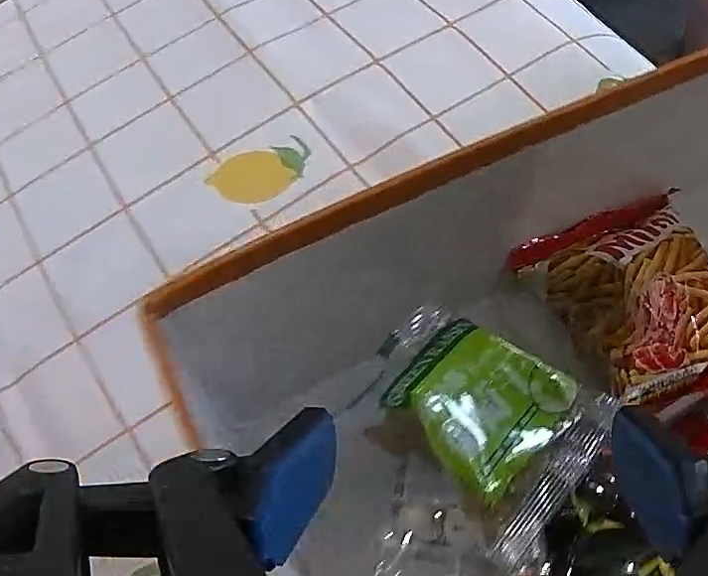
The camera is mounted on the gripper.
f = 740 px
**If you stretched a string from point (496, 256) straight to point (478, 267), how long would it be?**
9 mm

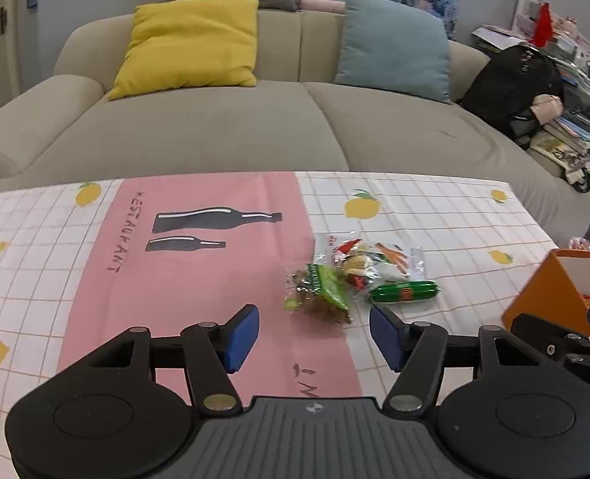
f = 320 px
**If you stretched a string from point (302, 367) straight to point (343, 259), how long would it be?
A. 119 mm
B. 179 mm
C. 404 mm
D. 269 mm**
A

